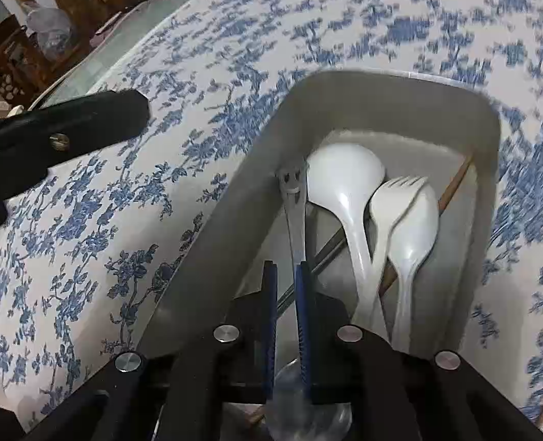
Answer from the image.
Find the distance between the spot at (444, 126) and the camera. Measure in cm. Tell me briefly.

It's 16.6 centimetres away.

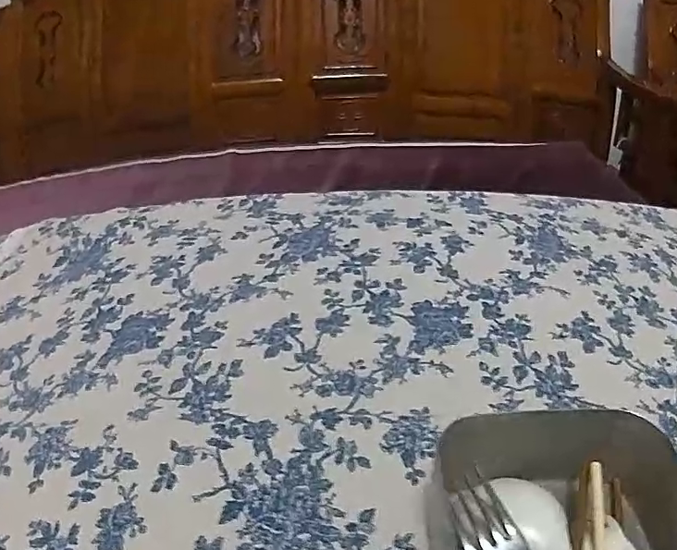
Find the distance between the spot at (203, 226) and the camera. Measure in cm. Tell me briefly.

It's 59.2 centimetres away.

